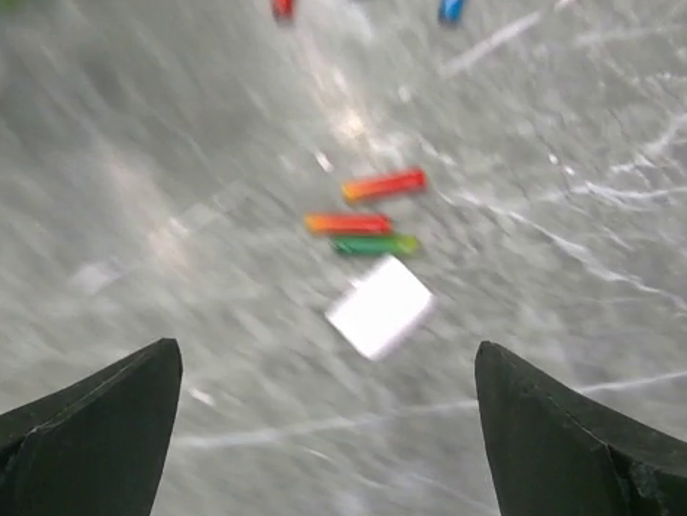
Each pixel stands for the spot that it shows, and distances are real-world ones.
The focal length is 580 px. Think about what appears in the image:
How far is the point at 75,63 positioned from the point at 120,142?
4.9cm

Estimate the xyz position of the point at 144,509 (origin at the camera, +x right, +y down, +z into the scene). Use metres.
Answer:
(-0.044, 0.055, 0.124)

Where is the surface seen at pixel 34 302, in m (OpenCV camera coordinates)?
(-0.169, 0.024, 0.312)

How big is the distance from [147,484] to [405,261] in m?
0.20

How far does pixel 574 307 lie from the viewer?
306 millimetres

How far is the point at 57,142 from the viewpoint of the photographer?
12.30 inches

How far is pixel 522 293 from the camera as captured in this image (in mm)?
307

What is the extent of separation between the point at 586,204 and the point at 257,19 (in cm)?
20.0

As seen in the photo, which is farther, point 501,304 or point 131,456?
point 501,304

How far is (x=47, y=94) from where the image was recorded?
31.3 cm

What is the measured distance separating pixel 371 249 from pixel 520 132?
10.1cm

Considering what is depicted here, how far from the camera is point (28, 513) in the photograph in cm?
8.0

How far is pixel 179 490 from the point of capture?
0.31 metres

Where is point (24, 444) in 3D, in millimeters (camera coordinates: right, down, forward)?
(-46, 27, 81)

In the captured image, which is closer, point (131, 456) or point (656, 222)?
point (131, 456)

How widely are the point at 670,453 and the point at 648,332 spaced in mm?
258

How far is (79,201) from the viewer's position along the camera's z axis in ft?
1.02

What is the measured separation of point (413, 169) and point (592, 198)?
96mm

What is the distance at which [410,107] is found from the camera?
30.9 centimetres

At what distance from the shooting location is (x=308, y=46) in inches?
12.20
